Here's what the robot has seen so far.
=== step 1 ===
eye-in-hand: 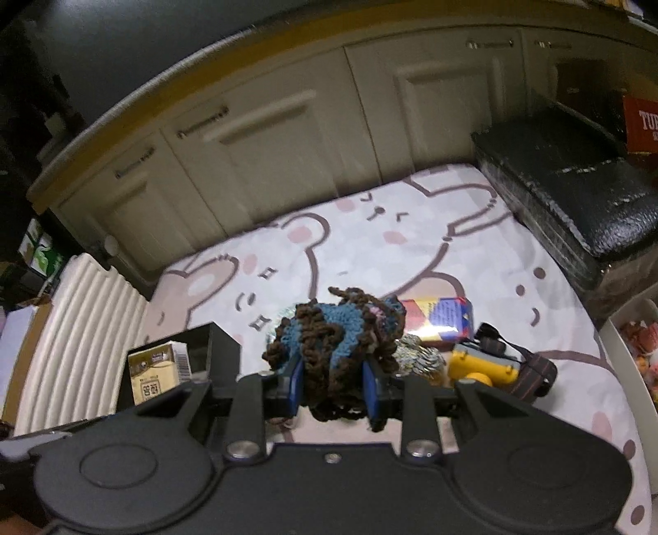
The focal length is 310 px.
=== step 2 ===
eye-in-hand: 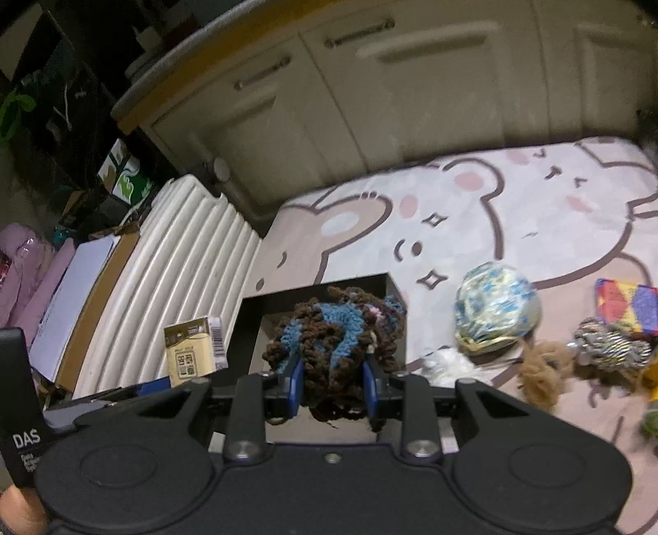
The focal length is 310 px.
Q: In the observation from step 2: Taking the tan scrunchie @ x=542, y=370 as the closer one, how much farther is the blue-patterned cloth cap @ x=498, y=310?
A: approx. 61 millimetres
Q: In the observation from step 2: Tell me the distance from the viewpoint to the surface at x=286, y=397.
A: approx. 91 millimetres
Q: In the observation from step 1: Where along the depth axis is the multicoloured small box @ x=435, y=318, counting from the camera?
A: approx. 335 millimetres
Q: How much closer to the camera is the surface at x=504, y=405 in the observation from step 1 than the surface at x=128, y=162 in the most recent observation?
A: 435 millimetres
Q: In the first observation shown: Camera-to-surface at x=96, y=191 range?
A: approx. 475 millimetres
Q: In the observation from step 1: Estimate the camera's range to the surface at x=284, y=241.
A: approx. 538 millimetres
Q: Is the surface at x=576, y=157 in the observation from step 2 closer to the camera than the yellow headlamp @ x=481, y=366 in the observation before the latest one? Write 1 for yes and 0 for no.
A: 0
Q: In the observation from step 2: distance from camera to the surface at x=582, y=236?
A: approx. 280 millimetres
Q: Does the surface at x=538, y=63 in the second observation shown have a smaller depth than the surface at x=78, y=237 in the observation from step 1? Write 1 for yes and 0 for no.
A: 1
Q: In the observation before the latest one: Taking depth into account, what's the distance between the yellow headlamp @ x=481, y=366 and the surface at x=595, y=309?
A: approx. 257 millimetres
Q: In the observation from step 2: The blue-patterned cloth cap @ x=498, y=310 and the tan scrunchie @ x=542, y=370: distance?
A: approx. 78 millimetres
